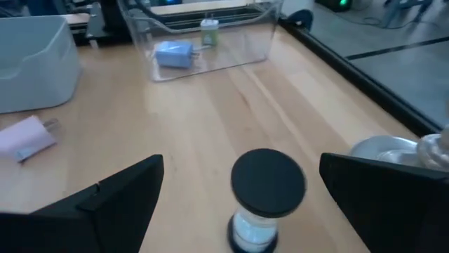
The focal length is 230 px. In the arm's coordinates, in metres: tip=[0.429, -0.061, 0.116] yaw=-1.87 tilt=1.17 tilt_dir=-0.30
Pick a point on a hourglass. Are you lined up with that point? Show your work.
Hourglass: at (267, 190)
Going straight down, the gripper lands at: (241, 198)
Error right in the image: about 0.015 m
Error up in the image: about 0.005 m
Image right, in the arm's axes = (cos(yaw), sin(yaw)) = (cos(-1.87), sin(-1.87)) = (-0.295, -0.956)
Image up, in the arm's axes = (-sin(yaw), cos(yaw)) = (0.956, -0.295)
Move = error right * image right + error up * image up = 0.015 * (-0.295, -0.956) + 0.005 * (0.956, -0.295) = (0.000, -0.016) m
Target = tip + move = (0.429, -0.061) + (0.000, -0.016) = (0.429, -0.077) m
Distance to move = sqrt(0.000^2 + (-0.016)^2) = 0.016 m
Lined up (within 0.02 m)? 0.016 < 0.02, so yes
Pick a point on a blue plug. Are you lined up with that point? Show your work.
Blue plug: at (172, 52)
Going straight down, the gripper lands at: (241, 198)
Error right in the image: about -0.093 m
Error up in the image: about 0.284 m
Image right, in the arm's axes = (cos(yaw), sin(yaw)) = (cos(-1.87), sin(-1.87)) = (-0.295, -0.956)
Image up, in the arm's axes = (-sin(yaw), cos(yaw)) = (0.956, -0.295)
Move = error right * image right + error up * image up = -0.093 * (-0.295, -0.956) + 0.284 * (0.956, -0.295) = (0.299, 0.005) m
Target = tip + move = (0.429, -0.061) + (0.299, 0.005) = (0.728, -0.056) m
Distance to move = sqrt(0.299^2 + 0.005^2) = 0.299 m
Lined up (within 0.02 m)? 0.299 >= 0.02, so no
